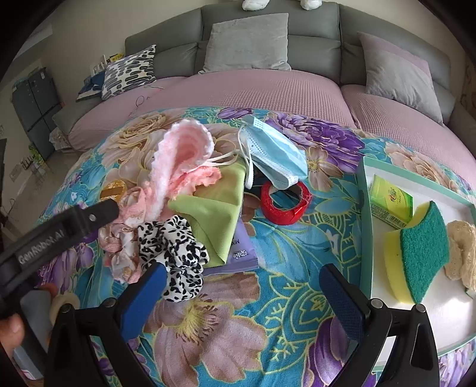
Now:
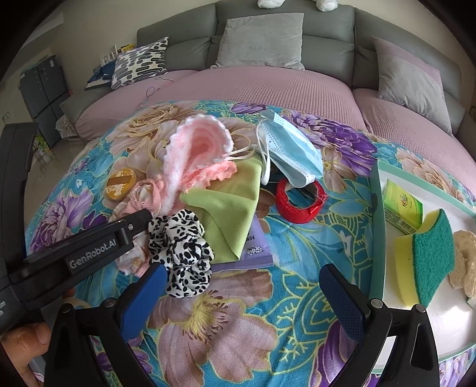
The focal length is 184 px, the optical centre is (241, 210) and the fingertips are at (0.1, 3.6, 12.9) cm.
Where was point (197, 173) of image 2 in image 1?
[182, 178]
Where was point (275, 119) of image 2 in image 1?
[255, 124]
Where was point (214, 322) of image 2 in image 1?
[205, 324]
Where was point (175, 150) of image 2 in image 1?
[163, 156]
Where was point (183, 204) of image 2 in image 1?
[170, 211]
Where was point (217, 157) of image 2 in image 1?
[200, 158]
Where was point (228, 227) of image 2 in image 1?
[214, 233]
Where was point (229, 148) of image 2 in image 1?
[209, 149]
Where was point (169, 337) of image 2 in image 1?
[164, 340]
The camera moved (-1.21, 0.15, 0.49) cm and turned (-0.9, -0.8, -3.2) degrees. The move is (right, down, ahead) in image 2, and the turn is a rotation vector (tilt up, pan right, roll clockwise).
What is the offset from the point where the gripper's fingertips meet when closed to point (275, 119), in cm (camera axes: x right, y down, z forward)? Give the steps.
Match in image 1: (255, 124)
Lens distortion: too large to triangulate
Depth by eye ≈ 15.6 cm
Right of the camera ≈ 3.3 cm
Down from the camera ≈ -8.6 cm
Offset = (right, down, depth) − fingertips = (3.3, -8.6, 15.6) − (0.1, 3.6, 12.9) = (3.2, -12.2, 2.7) cm
Between the fingers? no
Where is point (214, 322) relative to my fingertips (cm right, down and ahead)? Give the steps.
Match in image 1: (205, 324)
Lens distortion: too large to triangulate
Depth by eye ≈ 13.1 cm
Right of the camera ≈ -2.3 cm
Down from the camera ≈ 9.3 cm
Offset = (right, down, depth) − fingertips = (-2.3, 9.3, 13.1) − (0.1, 3.6, 12.9) = (-2.4, 5.7, 0.2) cm
Between the fingers? no
